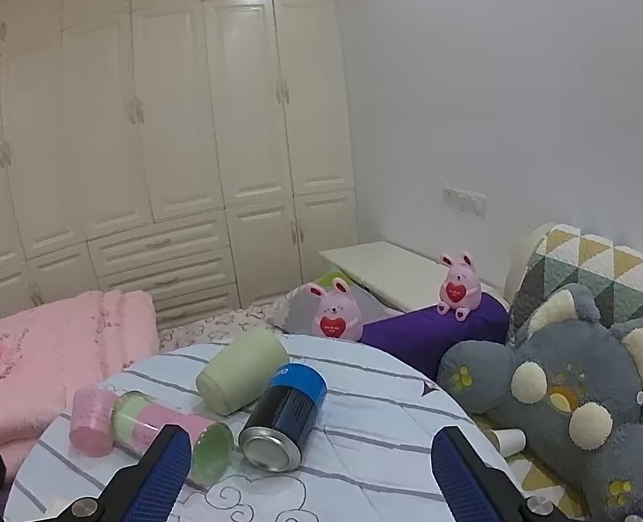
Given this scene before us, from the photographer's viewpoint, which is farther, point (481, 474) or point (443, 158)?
point (443, 158)

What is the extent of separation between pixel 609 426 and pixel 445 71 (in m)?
1.366

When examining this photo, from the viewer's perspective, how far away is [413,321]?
901 mm

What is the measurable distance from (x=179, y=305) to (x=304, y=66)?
5.127 ft

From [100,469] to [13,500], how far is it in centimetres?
13.4

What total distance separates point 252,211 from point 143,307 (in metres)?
0.884

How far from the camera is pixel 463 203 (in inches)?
56.91

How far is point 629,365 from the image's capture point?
534mm

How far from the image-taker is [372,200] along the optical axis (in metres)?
2.137

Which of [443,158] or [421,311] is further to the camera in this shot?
[443,158]

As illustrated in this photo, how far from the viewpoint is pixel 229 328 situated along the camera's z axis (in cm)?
158.6

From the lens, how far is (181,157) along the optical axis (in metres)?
1.877

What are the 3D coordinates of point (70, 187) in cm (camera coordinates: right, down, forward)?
(-131.1, -45.7, 166.3)

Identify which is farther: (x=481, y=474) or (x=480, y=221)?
(x=480, y=221)

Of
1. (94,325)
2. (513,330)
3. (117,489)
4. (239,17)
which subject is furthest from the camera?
(239,17)

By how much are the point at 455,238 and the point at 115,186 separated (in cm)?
168.7

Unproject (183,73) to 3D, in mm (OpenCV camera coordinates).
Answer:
(-711, -1045, 1761)

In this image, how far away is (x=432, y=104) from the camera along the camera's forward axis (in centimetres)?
148.0

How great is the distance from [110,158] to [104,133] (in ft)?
0.478

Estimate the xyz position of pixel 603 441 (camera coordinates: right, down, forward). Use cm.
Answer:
(53.6, 30.2, 49.6)

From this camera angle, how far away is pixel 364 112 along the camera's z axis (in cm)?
200.0

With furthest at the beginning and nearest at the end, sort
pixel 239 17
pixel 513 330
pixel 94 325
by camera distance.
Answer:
pixel 239 17
pixel 94 325
pixel 513 330

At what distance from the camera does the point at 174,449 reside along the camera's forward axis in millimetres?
94
